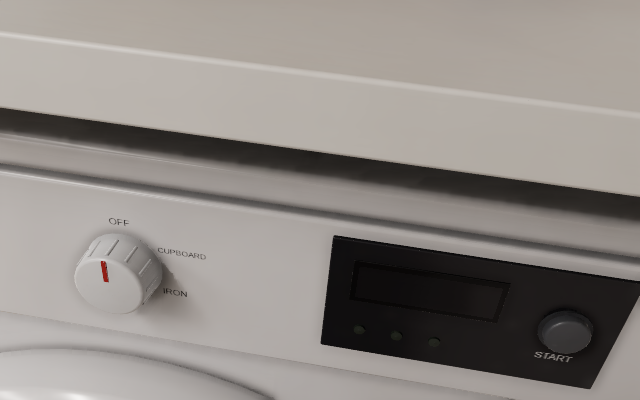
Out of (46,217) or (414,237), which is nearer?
(414,237)

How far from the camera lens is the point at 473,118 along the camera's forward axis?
0.580 feet

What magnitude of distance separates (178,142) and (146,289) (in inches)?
3.03

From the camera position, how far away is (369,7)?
27.1 cm

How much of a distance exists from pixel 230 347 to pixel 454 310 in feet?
0.430

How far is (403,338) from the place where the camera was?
28.5cm

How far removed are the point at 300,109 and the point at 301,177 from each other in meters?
0.070

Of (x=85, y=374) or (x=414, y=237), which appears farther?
(x=85, y=374)

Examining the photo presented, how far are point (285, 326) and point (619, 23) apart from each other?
0.247 m

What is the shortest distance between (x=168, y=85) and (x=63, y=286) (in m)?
0.175

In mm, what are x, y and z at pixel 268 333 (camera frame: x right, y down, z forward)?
(-29, 75, 300)

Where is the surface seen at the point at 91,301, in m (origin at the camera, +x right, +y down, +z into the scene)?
(-0.120, 0.053, 0.278)

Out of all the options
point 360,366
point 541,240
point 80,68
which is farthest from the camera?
point 360,366

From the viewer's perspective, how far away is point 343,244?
10.19 inches

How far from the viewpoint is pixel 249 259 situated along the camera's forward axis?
0.901ft

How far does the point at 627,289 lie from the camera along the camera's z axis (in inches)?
9.79

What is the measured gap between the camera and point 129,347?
0.329 m

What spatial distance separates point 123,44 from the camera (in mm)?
185

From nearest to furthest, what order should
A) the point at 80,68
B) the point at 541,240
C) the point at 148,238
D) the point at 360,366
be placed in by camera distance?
the point at 80,68, the point at 541,240, the point at 148,238, the point at 360,366

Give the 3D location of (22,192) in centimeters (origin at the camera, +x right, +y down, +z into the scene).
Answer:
(-15.3, -0.4, 27.3)

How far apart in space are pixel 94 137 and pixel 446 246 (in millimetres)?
181

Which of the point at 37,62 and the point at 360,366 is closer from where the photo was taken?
the point at 37,62

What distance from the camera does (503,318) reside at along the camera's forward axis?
268 mm
